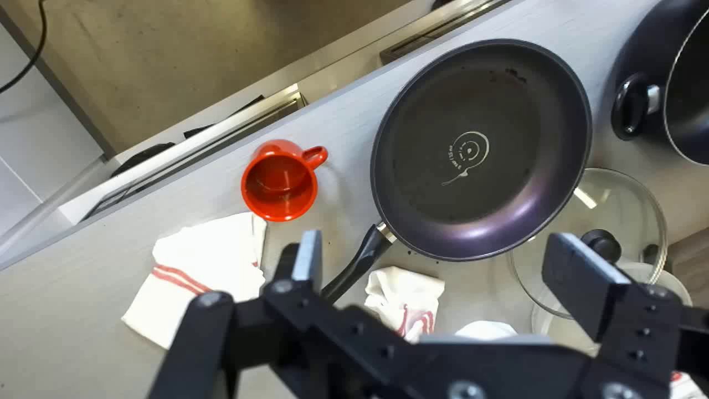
Question: which one closer to camera, the black pot at (647, 49) or pixel (676, 194)?
Answer: the black pot at (647, 49)

Question: Estimate the distance that separates the black pot at (647, 49) and pixel (28, 266). In meters, please.
Answer: 0.900m

Question: Find the distance between the striped towel at (204, 249) and the frying pan at (470, 111). In meters, please.
Answer: 0.434m

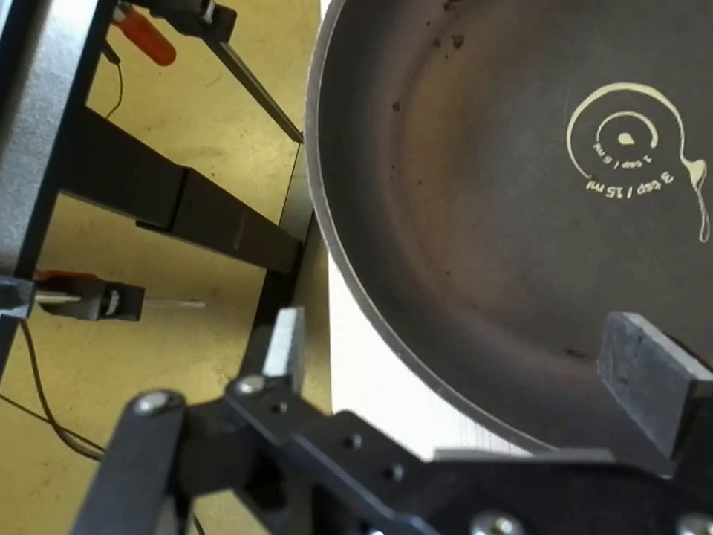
Question: which one closer to camera, pixel (412, 264) or pixel (36, 380)?
Answer: pixel (412, 264)

Question: Estimate the distance that separates pixel (36, 380) and the pan at (504, 245). In meters, please.
Answer: 1.473m

Question: Find the distance between pixel (287, 409) and pixel (412, 264). In meters, please.
Answer: 0.194m

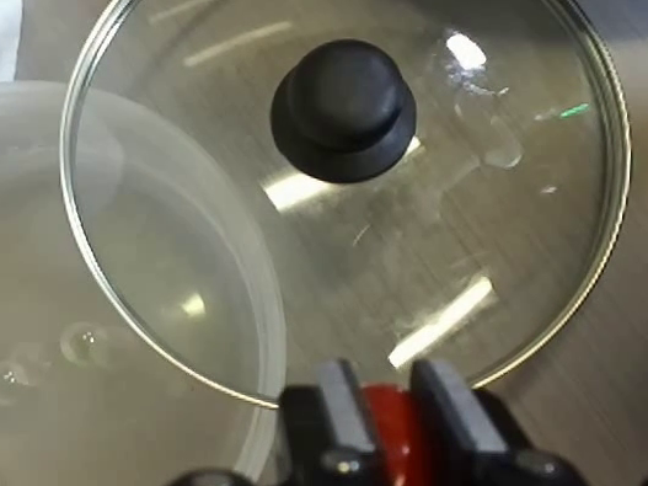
Question: which one closer to camera, pixel (140, 90) or pixel (67, 124)?
Answer: pixel (67, 124)

Question: Estimate the distance that separates pixel (67, 124) and pixel (264, 233). In meters, please.
Answer: 0.116m

Question: Find the distance between pixel (188, 190) and pixel (433, 450). In meters, please.
Answer: 0.289m

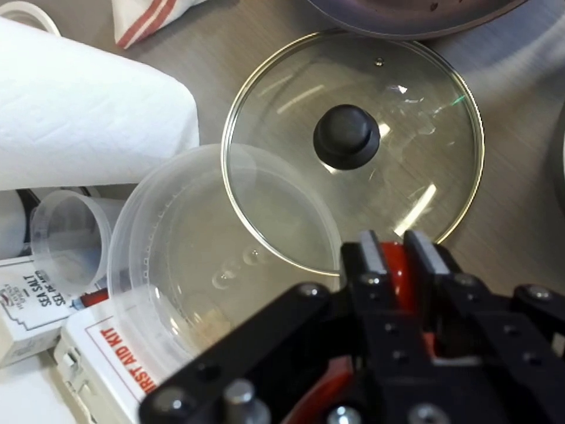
Question: which one closer to camera, pixel (42, 398) or the cup at (73, 239)?
Answer: pixel (42, 398)

Question: Estimate the distance that separates pixel (167, 44) and pixel (42, 398). In meters, please.
Answer: 0.430m

Question: Find the distance between the cup at (73, 239) and pixel (107, 339). In meters, please.
Answer: 0.149m

